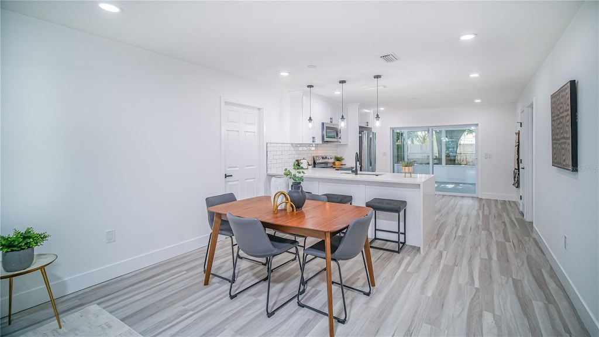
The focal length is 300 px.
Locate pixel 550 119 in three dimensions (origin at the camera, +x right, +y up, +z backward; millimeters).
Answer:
(2694, 530, -3180)

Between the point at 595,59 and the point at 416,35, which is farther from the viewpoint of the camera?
the point at 416,35

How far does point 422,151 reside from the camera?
839 centimetres

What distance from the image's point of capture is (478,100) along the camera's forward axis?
6.67m

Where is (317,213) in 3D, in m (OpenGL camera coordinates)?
(0.16, -0.41, -2.66)

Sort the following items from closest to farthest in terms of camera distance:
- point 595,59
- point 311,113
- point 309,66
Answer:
point 595,59
point 309,66
point 311,113

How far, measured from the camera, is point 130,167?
320 cm

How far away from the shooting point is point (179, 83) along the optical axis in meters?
3.67

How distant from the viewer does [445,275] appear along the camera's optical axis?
119 inches

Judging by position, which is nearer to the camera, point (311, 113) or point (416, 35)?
point (416, 35)

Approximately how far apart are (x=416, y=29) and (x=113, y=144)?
3.17m

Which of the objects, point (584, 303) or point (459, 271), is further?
point (459, 271)

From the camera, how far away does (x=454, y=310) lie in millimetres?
2375

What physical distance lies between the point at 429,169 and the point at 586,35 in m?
6.31

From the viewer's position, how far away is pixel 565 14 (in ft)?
8.02

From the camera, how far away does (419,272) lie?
3121mm

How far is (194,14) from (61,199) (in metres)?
2.03

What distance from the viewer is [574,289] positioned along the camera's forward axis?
2.41 m

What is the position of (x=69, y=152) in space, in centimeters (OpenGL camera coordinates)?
(-212, 14, -273)

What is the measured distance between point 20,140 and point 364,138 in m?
6.27

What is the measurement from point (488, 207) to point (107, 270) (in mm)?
6855

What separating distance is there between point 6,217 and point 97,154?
0.84m

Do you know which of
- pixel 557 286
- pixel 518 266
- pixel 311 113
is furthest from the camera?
pixel 311 113
